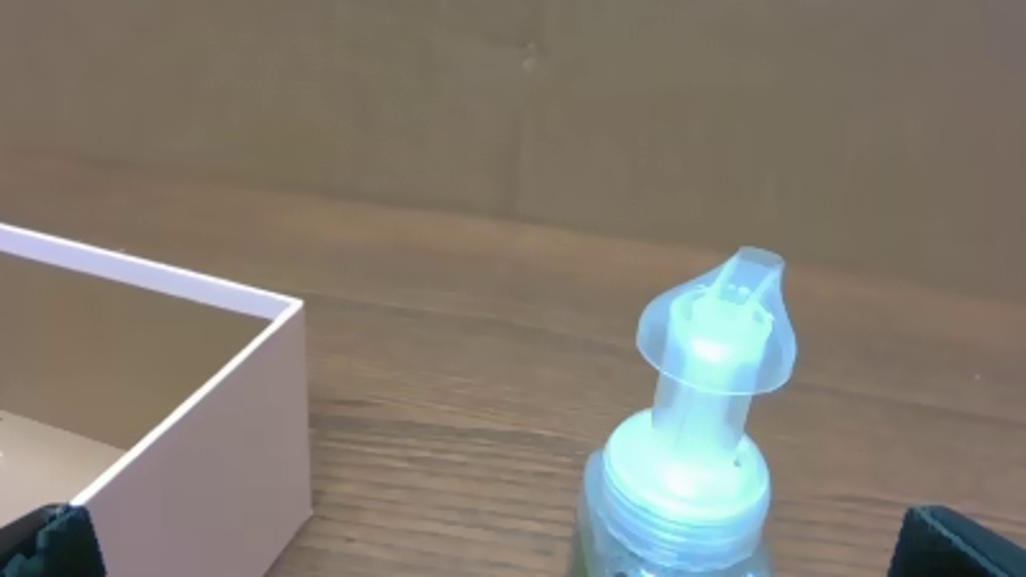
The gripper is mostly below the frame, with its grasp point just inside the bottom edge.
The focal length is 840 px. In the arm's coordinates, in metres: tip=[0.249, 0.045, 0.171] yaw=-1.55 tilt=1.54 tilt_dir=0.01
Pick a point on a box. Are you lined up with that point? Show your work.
Box: pixel (229, 480)
Going straight down, the gripper lands: below the picture
Offset right in the picture: about -0.075 m
Offset up in the picture: about 0.144 m
Picture right, in the arm's axes = (cos(yaw), sin(yaw)) = (cos(-1.55), sin(-1.55)) = (0.021, -1.000)
Picture up, in the arm's axes = (-sin(yaw), cos(yaw)) = (1.000, 0.021)
Move = offset right * picture right + offset up * picture up = -0.075 * (0.021, -1.000) + 0.144 * (1.000, 0.021) = (0.142, 0.078) m
Target = tip + move = (0.249, 0.045) + (0.142, 0.078) = (0.391, 0.123) m
Distance to move = sqrt(0.142^2 + 0.078^2) = 0.162 m
Lined up (within 0.02 m)? 0.162 >= 0.02, so no
